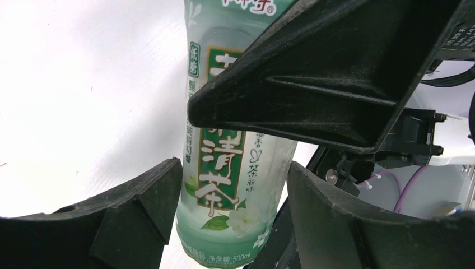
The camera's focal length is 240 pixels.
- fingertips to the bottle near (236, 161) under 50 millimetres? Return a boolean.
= True
